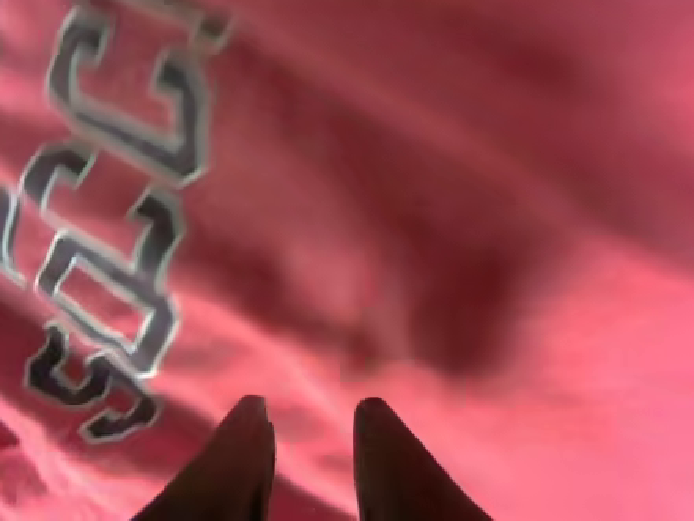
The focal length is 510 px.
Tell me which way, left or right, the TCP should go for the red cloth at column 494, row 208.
Right
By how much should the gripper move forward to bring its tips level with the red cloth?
20 millimeters
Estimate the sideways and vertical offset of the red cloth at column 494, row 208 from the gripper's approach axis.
35 millimeters to the right, 35 millimeters up
